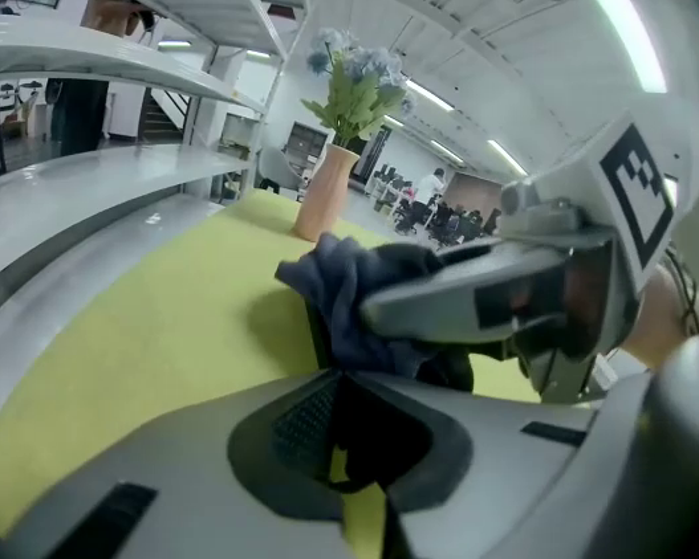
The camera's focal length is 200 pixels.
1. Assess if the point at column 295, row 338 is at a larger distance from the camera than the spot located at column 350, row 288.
yep
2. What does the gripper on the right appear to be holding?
It is holding a crumpled dark blue cloth.
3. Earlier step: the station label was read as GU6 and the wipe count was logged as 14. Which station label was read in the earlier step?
The station label was read as GU6.
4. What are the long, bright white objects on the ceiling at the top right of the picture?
Lights
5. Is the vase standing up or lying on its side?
Standing upright
